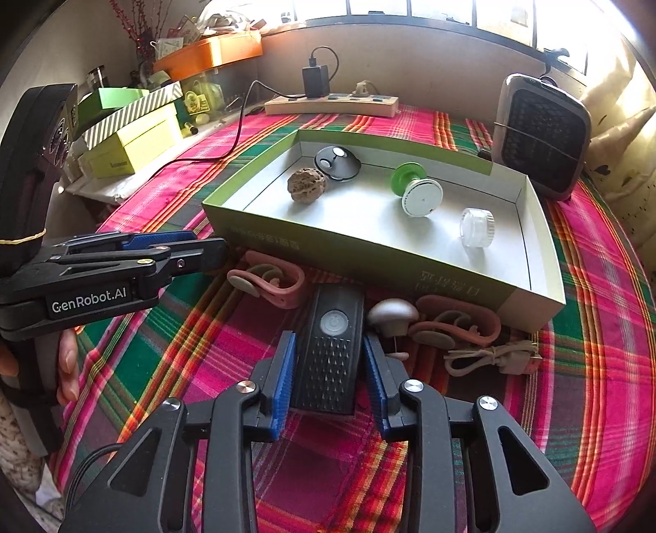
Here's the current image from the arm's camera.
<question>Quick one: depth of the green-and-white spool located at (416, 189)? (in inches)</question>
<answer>6.4 in</answer>
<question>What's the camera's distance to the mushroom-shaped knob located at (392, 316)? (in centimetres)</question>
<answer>11.2 cm</answer>
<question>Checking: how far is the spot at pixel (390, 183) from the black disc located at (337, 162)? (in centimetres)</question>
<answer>5.1 cm</answer>
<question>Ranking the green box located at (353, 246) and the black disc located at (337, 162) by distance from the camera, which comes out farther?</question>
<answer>the black disc</answer>
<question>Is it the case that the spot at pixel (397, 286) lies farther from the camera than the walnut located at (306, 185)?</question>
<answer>no</answer>
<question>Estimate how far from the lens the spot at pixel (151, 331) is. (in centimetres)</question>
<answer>14.1 cm</answer>
